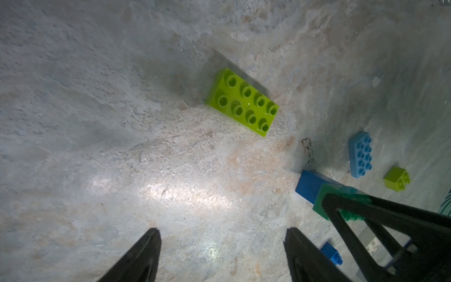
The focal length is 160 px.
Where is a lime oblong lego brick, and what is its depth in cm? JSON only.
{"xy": [234, 97], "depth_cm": 13.6}
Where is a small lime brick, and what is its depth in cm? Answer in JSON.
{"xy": [397, 177], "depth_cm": 29.2}
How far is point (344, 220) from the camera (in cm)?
15.1
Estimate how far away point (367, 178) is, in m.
0.29
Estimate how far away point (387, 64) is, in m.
0.23
